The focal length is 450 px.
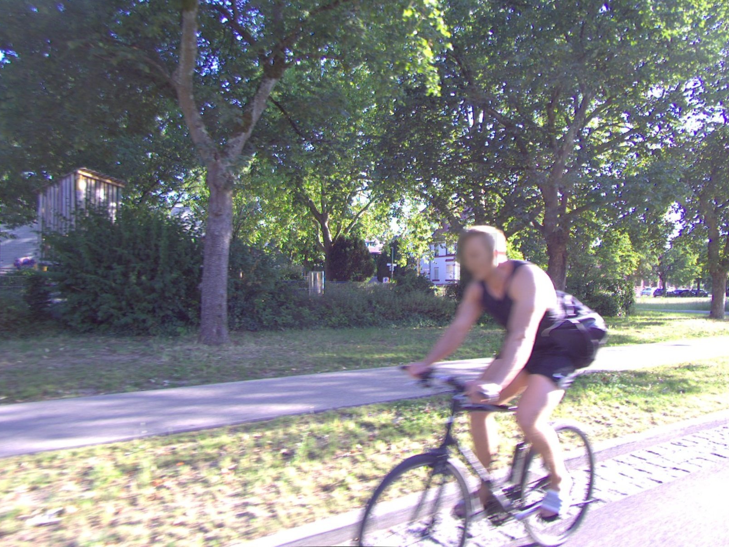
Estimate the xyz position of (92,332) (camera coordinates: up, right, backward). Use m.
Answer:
(-1.06, -5.09, -8.19)

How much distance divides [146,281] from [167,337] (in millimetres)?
1170

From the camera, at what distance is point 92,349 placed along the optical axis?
676 centimetres

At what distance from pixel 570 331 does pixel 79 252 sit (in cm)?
844

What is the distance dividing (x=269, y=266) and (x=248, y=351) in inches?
110

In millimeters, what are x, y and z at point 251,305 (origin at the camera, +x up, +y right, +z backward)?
(-699, -2620, -10256)

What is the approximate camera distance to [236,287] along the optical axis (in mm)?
9315

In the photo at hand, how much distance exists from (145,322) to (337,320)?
427 centimetres

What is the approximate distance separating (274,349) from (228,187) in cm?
300

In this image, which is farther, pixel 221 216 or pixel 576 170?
pixel 576 170

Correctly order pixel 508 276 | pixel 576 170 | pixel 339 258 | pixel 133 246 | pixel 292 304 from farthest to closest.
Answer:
pixel 339 258 → pixel 576 170 → pixel 292 304 → pixel 133 246 → pixel 508 276

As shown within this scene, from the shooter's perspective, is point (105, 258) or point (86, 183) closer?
point (105, 258)

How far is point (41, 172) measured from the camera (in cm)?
821

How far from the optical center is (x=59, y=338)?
755 centimetres

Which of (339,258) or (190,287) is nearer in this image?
(190,287)

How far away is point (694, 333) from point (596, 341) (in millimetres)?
12071

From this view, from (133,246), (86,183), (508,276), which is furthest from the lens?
(86,183)

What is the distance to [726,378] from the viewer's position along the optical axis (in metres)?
7.36

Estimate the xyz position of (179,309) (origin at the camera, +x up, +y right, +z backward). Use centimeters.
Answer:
(-71, -382, -912)

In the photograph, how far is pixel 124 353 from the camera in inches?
262

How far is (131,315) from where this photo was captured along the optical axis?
8.40 metres

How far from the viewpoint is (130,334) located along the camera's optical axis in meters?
8.20

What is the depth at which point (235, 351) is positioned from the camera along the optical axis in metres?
7.21
